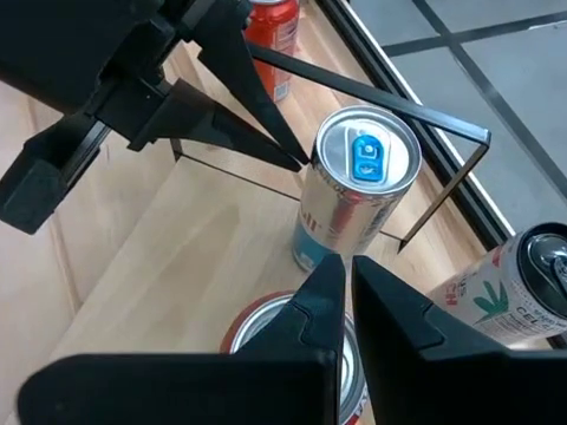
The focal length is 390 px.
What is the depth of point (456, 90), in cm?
169.4
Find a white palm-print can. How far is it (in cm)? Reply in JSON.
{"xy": [535, 283], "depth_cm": 19.4}
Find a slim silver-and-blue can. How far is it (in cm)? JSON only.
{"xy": [350, 177], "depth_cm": 17.9}
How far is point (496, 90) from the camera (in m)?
1.728
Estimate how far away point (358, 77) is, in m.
0.458
